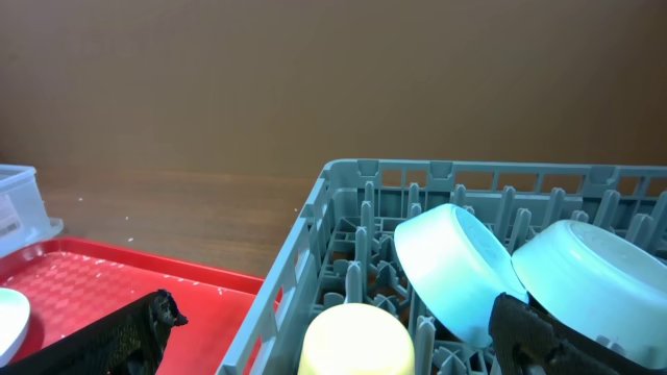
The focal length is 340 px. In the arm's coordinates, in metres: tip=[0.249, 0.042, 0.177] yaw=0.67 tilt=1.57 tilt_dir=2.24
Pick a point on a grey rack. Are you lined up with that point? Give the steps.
Grey rack: at (337, 267)
Where the gripper would land if lowered vertically: below the picture
Error right in the picture ≈ 0.000 m
Error up in the picture ≈ 0.231 m
Picture right, in the arm's axes = (cos(yaw), sin(yaw)) = (cos(0.67), sin(0.67)) = (0.784, 0.621)
Picture up, in the arm's axes = (-sin(yaw), cos(yaw)) = (-0.621, 0.784)
Move = error right · picture right + error up · picture up = 0.000 · (0.784, 0.621) + 0.231 · (-0.621, 0.784) = (-0.143, 0.181) m
Target = tip + move = (0.249, 0.042) + (-0.143, 0.181) = (0.106, 0.223) m
Distance to move = √((-0.143)² + 0.181²) = 0.231 m
Lined up (within 0.02 m)? 0.231 ≥ 0.02, so no
